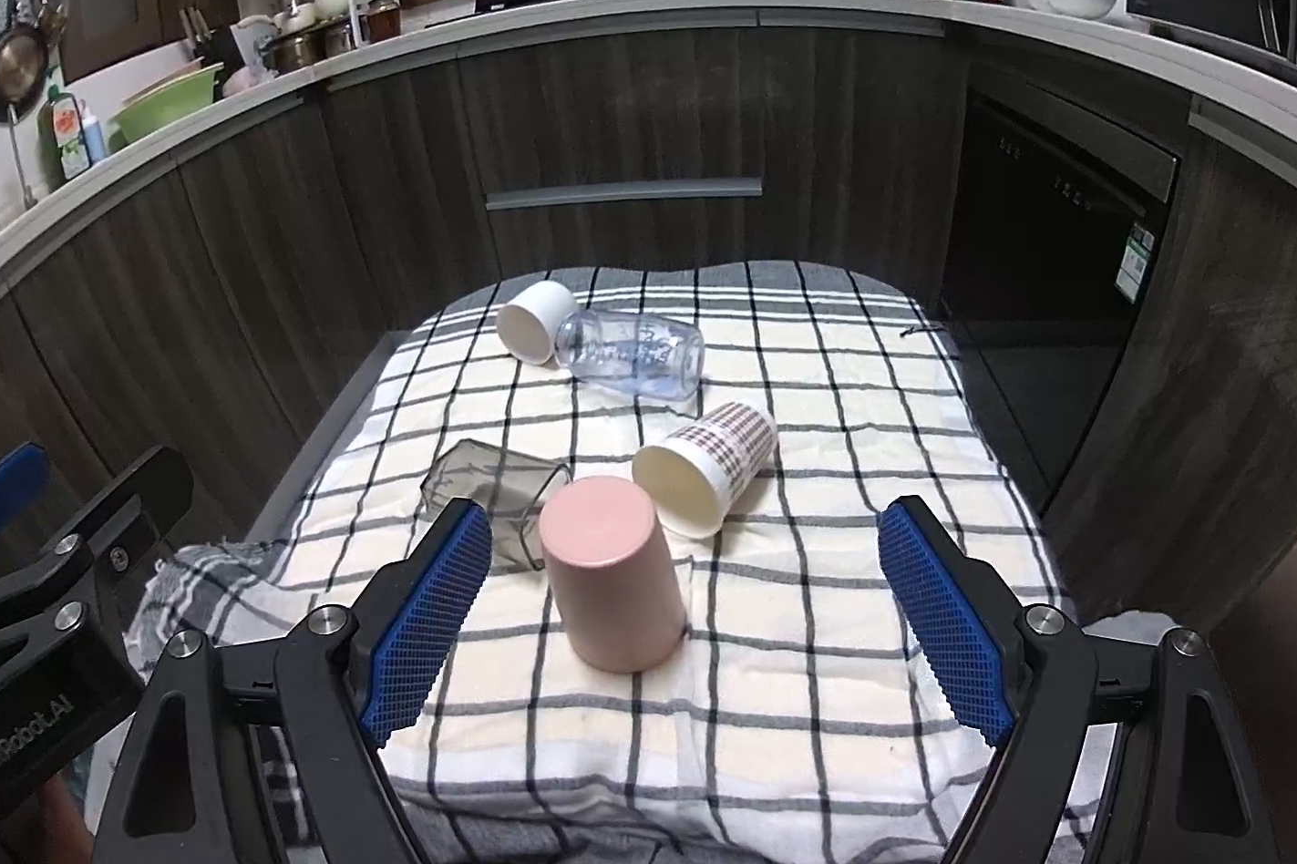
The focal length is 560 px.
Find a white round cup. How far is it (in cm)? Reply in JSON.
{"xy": [531, 316], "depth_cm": 51.4}
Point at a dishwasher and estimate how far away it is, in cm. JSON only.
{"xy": [1064, 197], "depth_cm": 61.9}
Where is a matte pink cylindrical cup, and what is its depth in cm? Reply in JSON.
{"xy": [608, 560], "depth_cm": 23.9}
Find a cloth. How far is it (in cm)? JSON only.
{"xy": [795, 756], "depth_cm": 24.0}
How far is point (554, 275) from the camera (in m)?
0.70
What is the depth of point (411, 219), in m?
1.18
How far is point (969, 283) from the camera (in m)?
1.01
